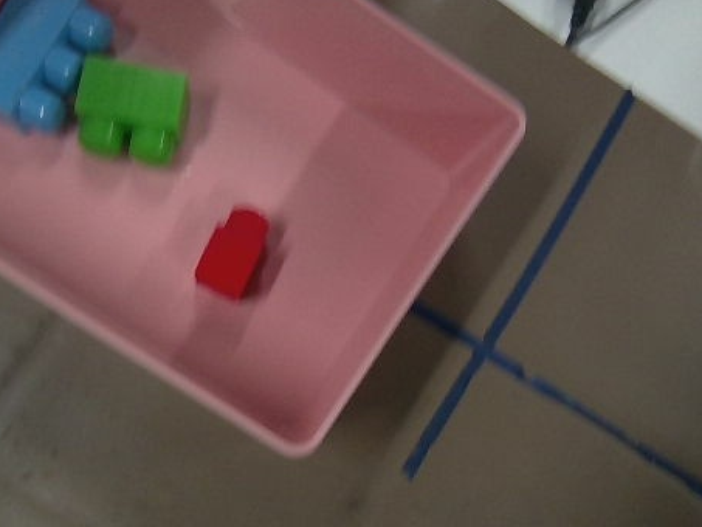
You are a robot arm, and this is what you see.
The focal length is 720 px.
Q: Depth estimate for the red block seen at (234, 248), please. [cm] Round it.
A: 45 cm
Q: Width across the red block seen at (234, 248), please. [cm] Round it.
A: 3 cm
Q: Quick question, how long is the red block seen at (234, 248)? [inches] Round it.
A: 2 in
